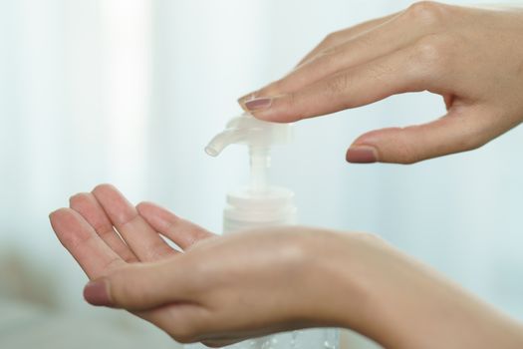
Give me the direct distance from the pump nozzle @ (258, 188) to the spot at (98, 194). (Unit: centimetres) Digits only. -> 7.6
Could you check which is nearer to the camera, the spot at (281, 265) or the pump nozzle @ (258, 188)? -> spot at (281, 265)
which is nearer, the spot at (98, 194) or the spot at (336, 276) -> spot at (336, 276)
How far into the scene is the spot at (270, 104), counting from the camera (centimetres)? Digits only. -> 42.4
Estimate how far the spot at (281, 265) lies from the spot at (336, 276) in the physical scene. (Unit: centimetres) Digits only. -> 1.9
